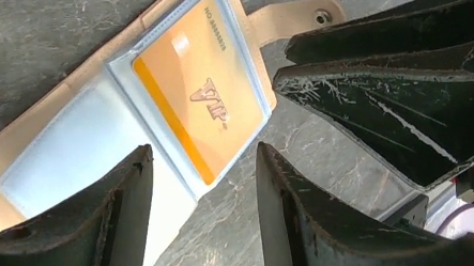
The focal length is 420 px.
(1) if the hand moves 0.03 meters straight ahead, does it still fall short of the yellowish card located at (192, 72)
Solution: yes
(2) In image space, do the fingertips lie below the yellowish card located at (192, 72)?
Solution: yes
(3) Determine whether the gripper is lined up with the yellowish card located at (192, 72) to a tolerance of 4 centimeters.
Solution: yes
